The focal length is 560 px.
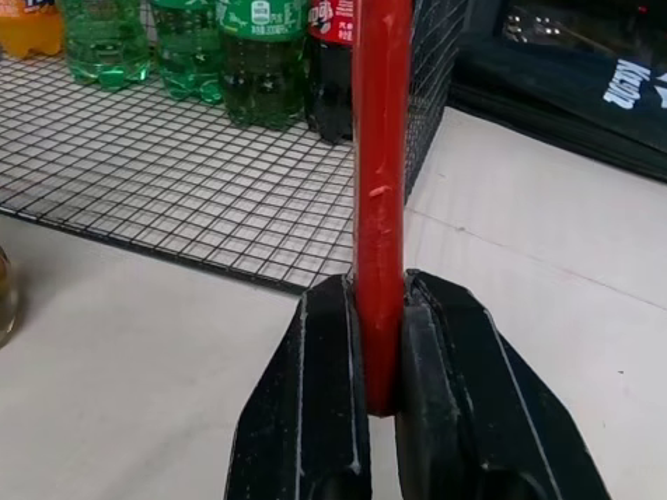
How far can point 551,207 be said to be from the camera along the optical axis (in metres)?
0.33

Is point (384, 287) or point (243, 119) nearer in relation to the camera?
point (384, 287)

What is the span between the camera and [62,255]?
0.776ft

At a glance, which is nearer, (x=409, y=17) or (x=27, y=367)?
(x=409, y=17)

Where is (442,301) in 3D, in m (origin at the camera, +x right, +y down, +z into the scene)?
(0.016, 0.008, 0.081)

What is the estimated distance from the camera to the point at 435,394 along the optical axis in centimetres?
6.5

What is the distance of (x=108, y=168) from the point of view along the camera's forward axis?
0.30 meters

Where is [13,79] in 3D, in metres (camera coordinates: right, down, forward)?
(-0.230, -0.123, 0.385)

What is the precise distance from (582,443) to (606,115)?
36.8cm

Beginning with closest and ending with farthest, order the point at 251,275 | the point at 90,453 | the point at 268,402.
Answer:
1. the point at 268,402
2. the point at 90,453
3. the point at 251,275

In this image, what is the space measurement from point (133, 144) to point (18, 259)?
0.390 ft

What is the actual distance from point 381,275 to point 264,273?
170 millimetres

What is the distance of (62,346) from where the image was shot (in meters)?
0.20

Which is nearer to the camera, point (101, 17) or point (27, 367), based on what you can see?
point (27, 367)

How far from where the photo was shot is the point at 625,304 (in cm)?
26.2

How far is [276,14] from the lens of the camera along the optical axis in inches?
12.38

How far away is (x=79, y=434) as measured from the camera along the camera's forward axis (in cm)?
17.0

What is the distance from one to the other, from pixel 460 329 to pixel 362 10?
0.04 meters

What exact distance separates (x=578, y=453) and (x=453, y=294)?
29 mm

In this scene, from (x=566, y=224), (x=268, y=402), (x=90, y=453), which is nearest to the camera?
(x=268, y=402)

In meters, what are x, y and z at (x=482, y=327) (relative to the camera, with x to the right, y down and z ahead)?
(0.020, 0.010, 0.076)

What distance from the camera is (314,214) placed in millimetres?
287

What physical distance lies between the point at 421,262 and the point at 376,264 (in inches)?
7.59
